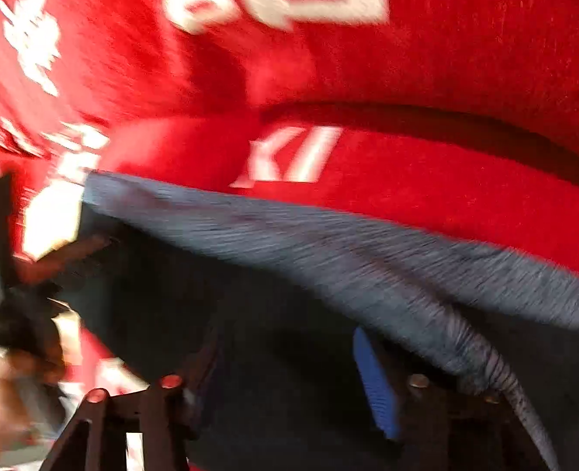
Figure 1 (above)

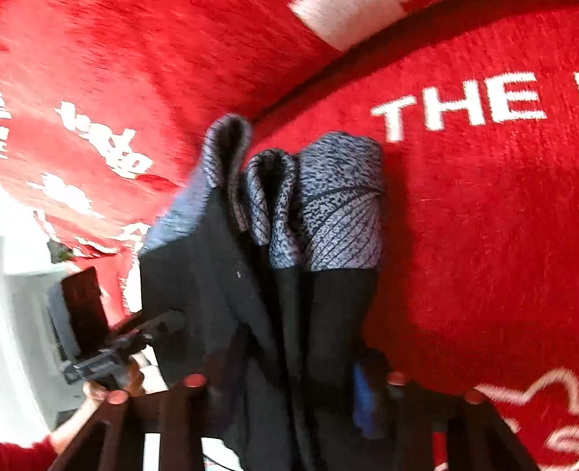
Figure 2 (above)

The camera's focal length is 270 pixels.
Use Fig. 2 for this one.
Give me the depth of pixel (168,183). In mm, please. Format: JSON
{"answer_mm": 383}
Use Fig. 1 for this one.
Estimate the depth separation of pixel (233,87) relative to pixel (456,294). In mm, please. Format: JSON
{"answer_mm": 87}
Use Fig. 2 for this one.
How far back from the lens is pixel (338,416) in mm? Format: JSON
{"answer_mm": 88}
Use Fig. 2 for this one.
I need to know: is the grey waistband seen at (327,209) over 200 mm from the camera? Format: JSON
{"answer": false}
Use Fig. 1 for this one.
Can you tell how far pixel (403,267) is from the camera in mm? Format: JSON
{"answer_mm": 112}
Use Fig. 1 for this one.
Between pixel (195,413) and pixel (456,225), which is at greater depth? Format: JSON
{"answer": "pixel (456,225)"}
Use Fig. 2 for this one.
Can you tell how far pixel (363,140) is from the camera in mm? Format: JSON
{"answer_mm": 97}
